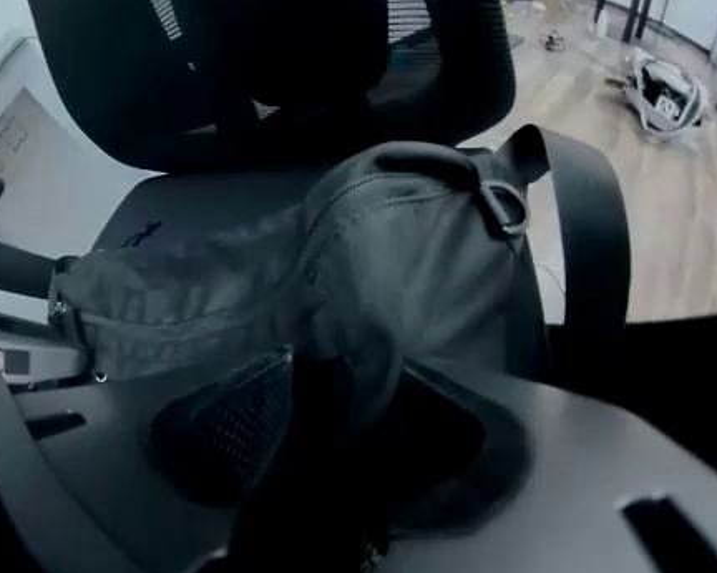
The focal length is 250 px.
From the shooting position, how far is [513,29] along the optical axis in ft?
2.86

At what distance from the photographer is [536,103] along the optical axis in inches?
26.86

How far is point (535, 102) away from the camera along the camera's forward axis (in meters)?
0.69

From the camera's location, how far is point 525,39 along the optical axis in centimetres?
82.1

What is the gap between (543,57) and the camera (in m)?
0.75

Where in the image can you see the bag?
[351,251]
